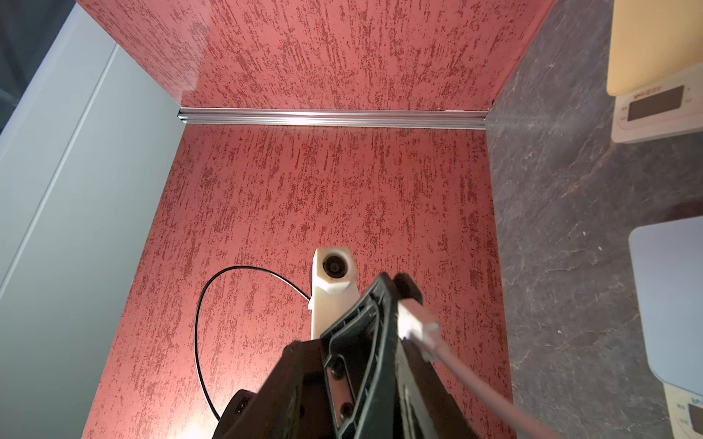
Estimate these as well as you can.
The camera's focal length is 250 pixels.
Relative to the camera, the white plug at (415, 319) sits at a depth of 91 mm.
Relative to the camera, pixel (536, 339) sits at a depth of 416 mm.
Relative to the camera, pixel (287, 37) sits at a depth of 541 mm.
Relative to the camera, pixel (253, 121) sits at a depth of 770 mm.
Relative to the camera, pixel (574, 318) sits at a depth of 342 mm.
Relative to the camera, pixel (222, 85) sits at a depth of 689 mm.
